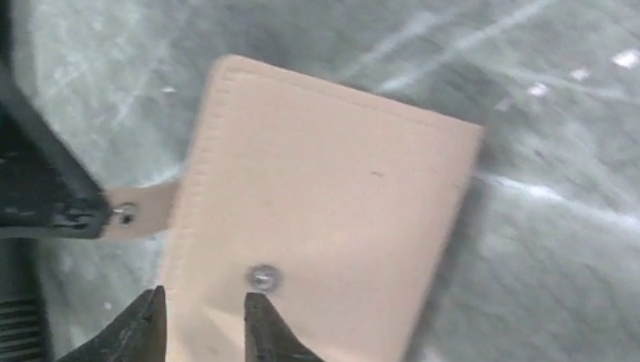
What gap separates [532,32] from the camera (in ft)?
0.58

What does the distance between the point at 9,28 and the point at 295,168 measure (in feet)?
0.75

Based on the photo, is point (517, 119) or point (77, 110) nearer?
point (517, 119)

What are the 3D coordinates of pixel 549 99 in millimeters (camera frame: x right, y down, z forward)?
(60, -21, 174)

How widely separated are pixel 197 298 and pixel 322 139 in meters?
0.05

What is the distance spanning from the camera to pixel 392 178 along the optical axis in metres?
0.16

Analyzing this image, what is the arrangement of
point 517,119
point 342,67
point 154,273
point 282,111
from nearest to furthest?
point 282,111 < point 517,119 < point 342,67 < point 154,273

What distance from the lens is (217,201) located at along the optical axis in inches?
6.00

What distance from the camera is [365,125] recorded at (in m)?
0.15

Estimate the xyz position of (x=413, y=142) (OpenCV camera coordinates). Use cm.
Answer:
(2.3, -1.0, 16.1)

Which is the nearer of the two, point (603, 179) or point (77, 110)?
point (603, 179)

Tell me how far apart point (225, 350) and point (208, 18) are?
0.432 feet

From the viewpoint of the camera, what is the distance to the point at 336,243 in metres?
0.16

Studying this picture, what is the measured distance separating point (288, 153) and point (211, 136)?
19mm

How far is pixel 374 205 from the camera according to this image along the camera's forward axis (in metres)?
0.16

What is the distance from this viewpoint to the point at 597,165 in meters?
0.17

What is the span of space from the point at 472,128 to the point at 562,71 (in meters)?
0.03

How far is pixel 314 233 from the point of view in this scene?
0.527 ft

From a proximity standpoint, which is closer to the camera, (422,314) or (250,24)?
(422,314)

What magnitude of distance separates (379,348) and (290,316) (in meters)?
0.03

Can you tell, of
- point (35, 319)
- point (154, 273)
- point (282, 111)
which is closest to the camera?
point (282, 111)

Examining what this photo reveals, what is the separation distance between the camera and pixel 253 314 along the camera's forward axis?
0.395 feet

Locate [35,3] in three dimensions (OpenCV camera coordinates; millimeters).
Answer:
(-143, -90, 291)
